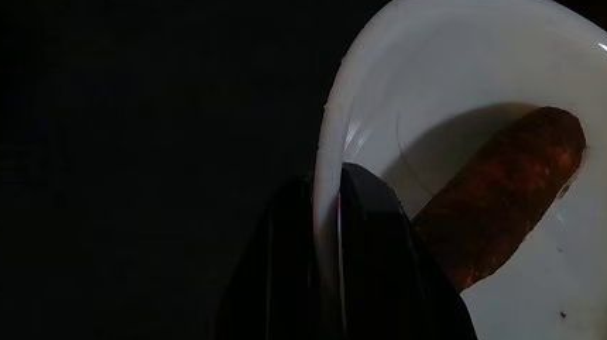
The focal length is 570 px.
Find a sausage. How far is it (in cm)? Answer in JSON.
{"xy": [501, 186], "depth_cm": 13.9}
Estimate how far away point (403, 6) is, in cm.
12.8
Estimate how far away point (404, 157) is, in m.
0.147
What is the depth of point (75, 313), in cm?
58.4
